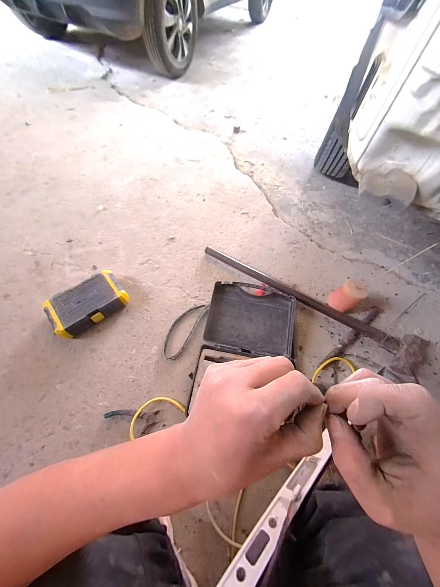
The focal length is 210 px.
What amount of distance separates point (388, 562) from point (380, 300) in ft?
2.838

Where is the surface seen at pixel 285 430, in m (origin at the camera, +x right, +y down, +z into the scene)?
(0.049, 0.102, 0.155)

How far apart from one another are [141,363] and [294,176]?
4.344 ft

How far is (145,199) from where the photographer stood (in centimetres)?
107.1

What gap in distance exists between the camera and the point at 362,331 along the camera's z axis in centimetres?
76.0

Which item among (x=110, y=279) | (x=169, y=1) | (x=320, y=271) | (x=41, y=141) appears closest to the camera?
(x=110, y=279)

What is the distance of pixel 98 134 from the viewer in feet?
4.493

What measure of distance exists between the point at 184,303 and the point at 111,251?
0.409 metres

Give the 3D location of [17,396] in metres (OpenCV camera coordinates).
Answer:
(-0.609, 0.311, 0.630)

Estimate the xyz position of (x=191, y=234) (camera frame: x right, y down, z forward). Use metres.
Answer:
(-0.135, -0.276, 0.978)

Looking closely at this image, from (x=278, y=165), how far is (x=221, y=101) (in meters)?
0.886

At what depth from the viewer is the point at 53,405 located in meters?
0.618

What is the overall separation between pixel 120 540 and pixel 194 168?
140.7cm

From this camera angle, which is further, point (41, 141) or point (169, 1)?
point (169, 1)

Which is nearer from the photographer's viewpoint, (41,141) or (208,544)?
(208,544)

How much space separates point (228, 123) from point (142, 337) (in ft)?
5.376

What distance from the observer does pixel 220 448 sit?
0.134 m

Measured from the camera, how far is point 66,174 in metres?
1.145

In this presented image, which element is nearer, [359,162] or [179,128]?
[359,162]

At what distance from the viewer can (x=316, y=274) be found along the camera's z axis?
0.913 metres

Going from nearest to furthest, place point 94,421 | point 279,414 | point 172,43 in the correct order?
point 279,414 → point 94,421 → point 172,43

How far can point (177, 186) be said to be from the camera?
1.118m

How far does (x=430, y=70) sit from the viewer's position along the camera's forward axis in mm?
411
